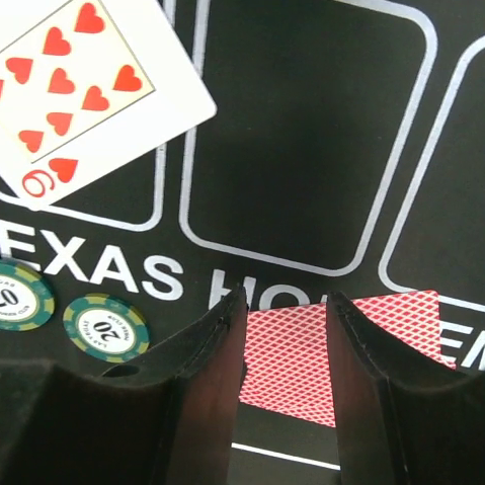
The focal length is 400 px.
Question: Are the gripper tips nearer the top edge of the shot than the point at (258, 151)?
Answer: nope

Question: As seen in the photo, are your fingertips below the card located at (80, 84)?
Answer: yep

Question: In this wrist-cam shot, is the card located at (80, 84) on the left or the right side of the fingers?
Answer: left

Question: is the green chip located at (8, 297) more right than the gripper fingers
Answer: nope

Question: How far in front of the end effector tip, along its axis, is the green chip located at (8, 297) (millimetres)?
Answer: 12 mm

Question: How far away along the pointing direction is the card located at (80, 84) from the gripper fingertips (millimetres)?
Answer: 43 mm

